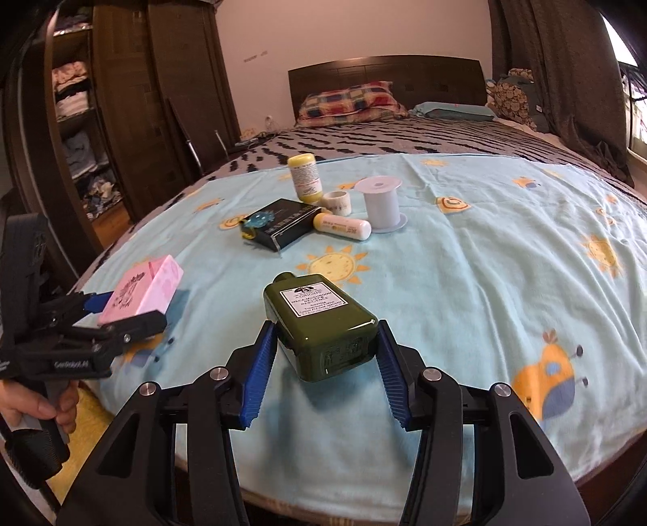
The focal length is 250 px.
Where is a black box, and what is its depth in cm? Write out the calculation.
Pixel: (279, 223)
Endpoints: (252, 240), (308, 204)
Apparent size = √((308 − 252)² + (240 − 204)²) = 67 px
Physical size ≈ 7.4 cm
Depth = focal length × physical size ÷ apparent size = 250 × 7.4 ÷ 67 = 27.6 cm
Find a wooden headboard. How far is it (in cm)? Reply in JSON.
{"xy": [419, 77], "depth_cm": 127.7}
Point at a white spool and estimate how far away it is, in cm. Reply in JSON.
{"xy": [380, 196], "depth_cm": 21.7}
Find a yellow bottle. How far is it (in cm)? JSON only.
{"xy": [302, 165], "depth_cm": 24.9}
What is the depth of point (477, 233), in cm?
19.4
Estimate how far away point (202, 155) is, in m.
1.36
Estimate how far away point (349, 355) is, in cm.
10.2
